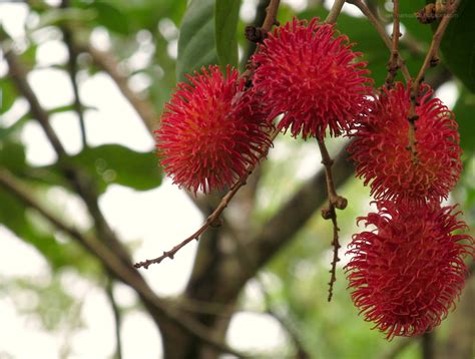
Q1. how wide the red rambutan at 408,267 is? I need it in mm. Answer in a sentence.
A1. I'd estimate 56 millimeters.

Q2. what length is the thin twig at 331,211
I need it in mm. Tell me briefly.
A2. 71 millimeters end to end.

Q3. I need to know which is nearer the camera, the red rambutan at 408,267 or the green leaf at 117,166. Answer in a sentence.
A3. The closer one is the red rambutan.

